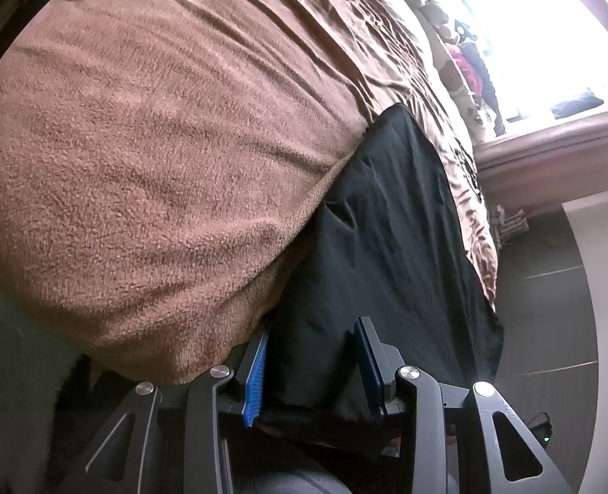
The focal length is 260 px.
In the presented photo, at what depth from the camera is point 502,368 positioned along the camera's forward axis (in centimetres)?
109.0

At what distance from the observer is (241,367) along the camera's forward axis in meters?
0.076

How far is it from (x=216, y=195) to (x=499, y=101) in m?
2.087

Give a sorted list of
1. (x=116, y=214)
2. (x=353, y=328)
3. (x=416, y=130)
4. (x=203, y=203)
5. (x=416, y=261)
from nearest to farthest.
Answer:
(x=116, y=214)
(x=203, y=203)
(x=353, y=328)
(x=416, y=261)
(x=416, y=130)

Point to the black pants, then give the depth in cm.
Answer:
[391,237], 18.0 cm

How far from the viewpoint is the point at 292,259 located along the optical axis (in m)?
0.132

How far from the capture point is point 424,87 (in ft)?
2.012

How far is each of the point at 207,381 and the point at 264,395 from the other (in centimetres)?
2.7

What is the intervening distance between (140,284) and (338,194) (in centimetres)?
11.9

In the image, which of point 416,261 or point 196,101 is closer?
point 196,101

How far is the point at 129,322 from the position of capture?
0.069 m

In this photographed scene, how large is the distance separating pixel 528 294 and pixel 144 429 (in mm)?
1976

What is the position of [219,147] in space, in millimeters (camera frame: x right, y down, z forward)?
(-41, -48, 112)

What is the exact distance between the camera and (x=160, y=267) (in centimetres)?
8.1

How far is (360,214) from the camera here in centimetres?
16.2

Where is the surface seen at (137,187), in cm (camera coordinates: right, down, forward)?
(-6.3, -2.3, 8.0)

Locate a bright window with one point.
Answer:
(533, 28)

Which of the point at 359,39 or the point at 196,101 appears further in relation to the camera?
the point at 359,39

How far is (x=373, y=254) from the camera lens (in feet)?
0.539

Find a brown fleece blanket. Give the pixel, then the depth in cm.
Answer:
(152, 141), 8.7 cm

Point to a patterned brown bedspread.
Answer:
(462,141)
